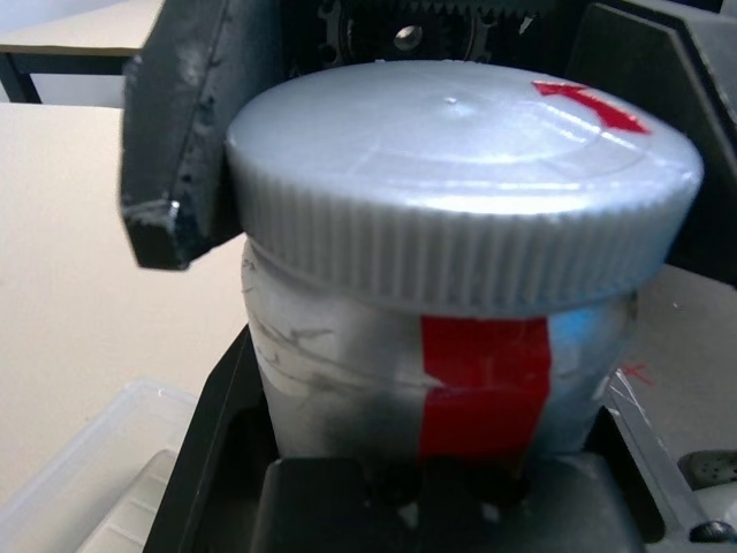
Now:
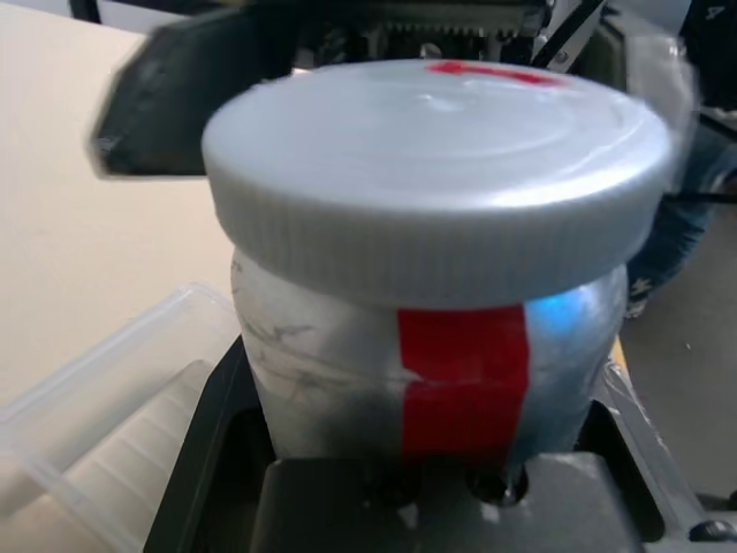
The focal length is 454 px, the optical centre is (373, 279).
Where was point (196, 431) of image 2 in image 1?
on the gripper
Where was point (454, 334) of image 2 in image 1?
moved
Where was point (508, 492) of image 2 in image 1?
on the gripper
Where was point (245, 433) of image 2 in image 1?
on the gripper
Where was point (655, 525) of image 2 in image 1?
on the gripper
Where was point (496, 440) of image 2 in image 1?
on the gripper
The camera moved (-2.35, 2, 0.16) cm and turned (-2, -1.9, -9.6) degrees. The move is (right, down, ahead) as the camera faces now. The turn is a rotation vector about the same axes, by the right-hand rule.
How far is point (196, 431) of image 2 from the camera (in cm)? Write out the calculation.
Same point in image 1: it moves with the camera, so can't triangulate
Estimated depth ≈ 8.0 cm
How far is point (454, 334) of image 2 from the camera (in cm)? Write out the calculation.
Same point in image 1: it moved, so can't triangulate
Estimated depth ≈ 5.7 cm
